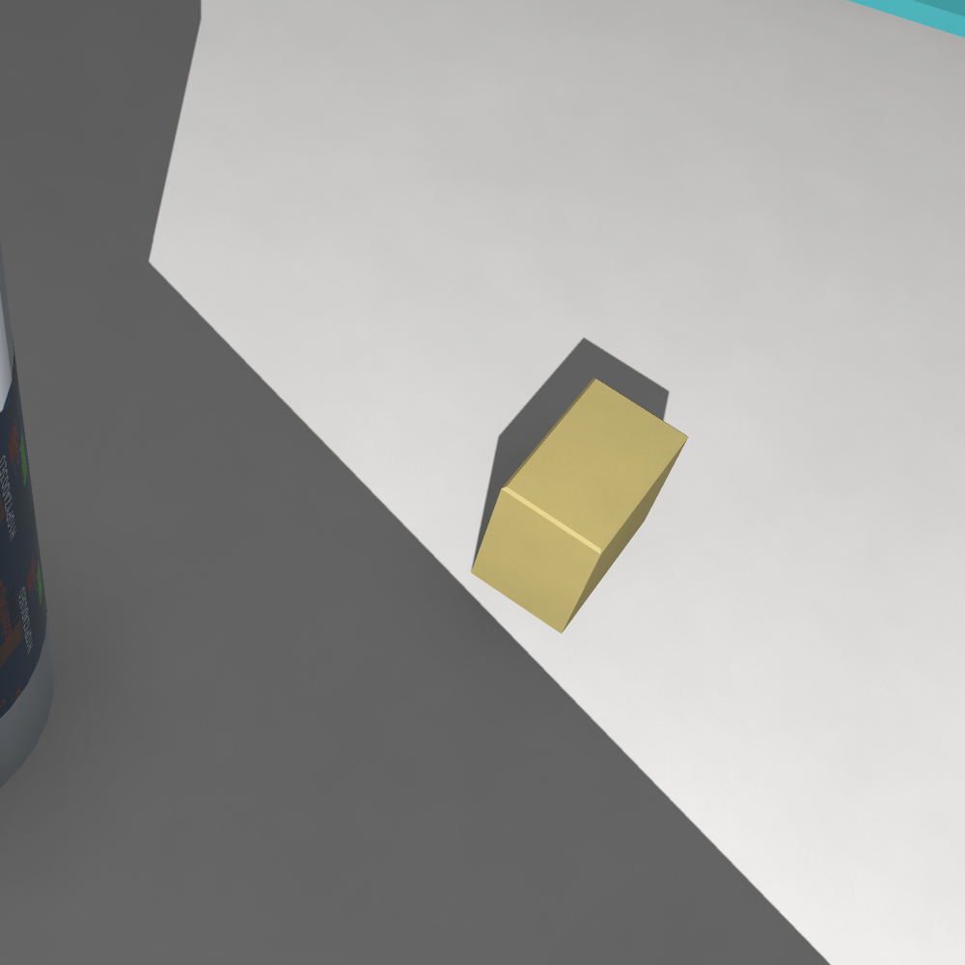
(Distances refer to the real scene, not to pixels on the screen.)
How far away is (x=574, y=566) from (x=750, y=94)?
295 millimetres

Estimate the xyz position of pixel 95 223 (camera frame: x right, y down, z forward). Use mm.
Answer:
(-142, -95, 532)

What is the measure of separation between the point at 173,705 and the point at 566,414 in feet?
0.491

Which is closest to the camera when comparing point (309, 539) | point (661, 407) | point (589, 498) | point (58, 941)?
point (58, 941)

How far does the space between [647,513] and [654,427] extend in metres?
0.045

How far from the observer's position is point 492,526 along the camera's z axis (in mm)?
453

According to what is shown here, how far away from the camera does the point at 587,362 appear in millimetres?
539

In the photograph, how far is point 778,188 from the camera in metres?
0.612

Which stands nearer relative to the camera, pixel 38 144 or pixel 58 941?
pixel 58 941

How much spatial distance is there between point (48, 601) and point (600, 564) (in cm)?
17.0

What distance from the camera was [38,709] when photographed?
0.409m

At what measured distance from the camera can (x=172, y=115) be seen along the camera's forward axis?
570 millimetres

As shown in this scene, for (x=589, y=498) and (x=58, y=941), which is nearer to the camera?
(x=58, y=941)

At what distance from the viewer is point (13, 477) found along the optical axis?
319 mm

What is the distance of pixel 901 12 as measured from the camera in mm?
693

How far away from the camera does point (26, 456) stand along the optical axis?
336 millimetres

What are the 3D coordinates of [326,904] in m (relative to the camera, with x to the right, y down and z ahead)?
(-0.044, 0.119, 0.411)

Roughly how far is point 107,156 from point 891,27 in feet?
1.230

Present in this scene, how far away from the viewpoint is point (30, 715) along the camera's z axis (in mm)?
403

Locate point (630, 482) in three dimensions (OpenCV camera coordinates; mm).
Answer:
(45, 0, 446)

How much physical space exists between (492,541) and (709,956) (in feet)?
0.458

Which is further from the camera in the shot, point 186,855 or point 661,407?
point 661,407

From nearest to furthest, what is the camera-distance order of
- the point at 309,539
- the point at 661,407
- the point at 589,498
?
the point at 589,498
the point at 309,539
the point at 661,407
